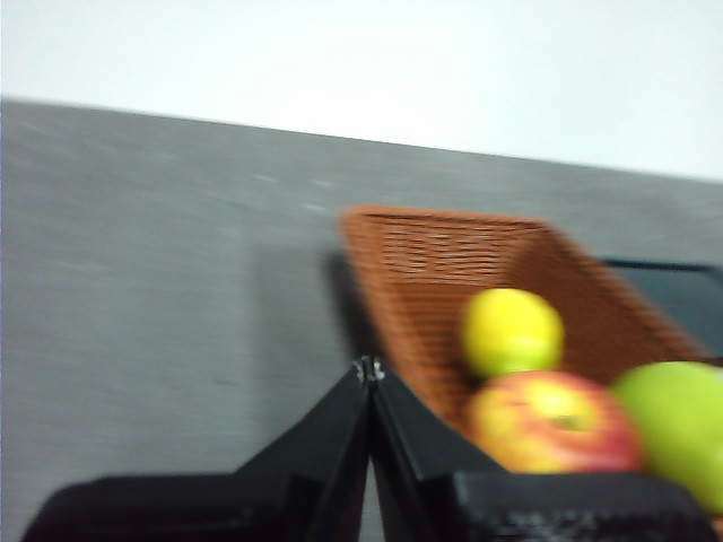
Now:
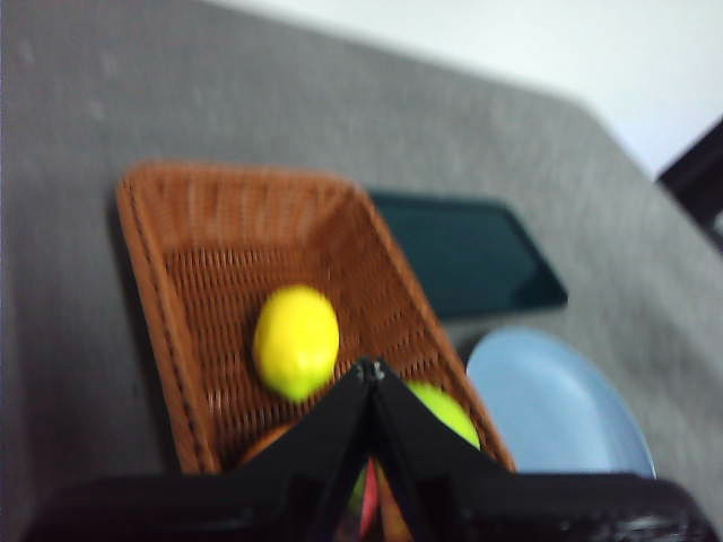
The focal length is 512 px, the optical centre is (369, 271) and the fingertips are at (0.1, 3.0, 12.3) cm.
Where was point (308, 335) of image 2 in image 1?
[518, 320]
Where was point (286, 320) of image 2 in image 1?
[491, 308]
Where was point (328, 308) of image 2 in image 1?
[534, 304]
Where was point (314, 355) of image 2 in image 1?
[526, 334]
